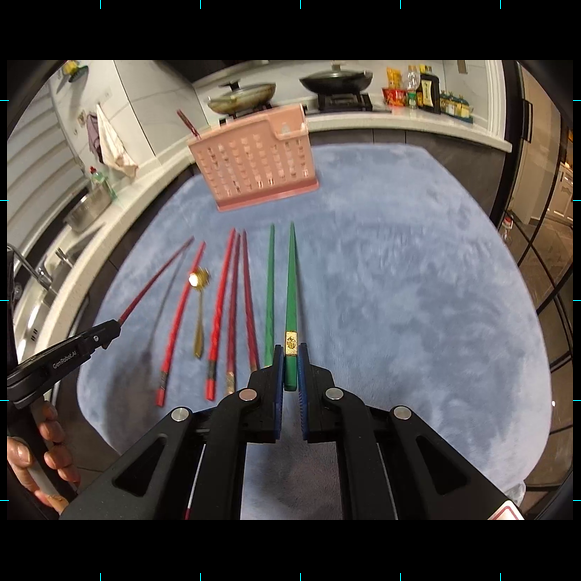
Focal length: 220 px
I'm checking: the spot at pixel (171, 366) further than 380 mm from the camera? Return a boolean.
False
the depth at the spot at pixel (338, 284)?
218 mm.
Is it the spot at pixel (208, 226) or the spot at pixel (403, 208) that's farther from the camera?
The spot at pixel (208, 226).
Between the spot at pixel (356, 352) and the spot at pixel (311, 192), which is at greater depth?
The spot at pixel (311, 192).
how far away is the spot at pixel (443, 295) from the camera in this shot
181 mm.
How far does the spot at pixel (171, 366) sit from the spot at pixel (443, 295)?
296 mm.
